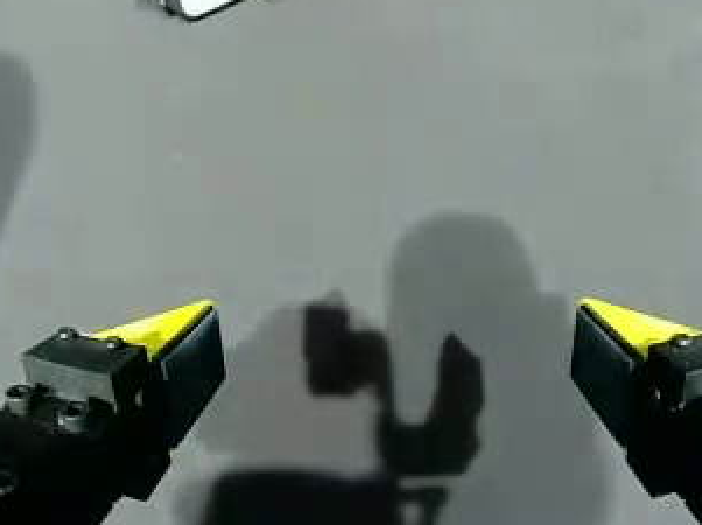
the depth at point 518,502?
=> approximately 230 mm
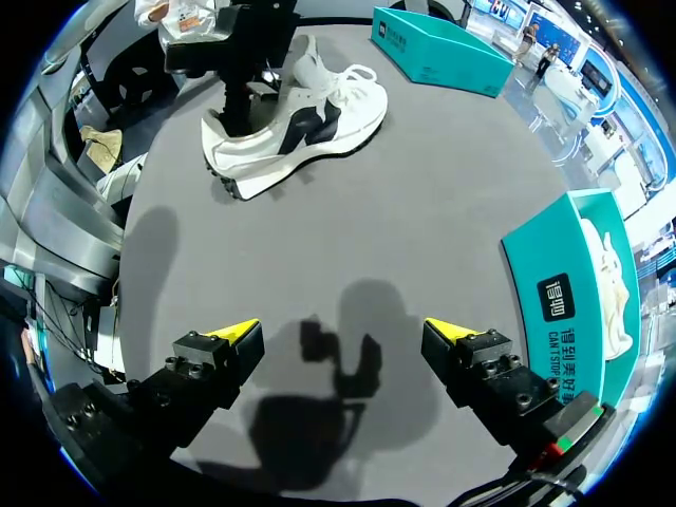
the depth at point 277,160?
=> approximately 256 mm
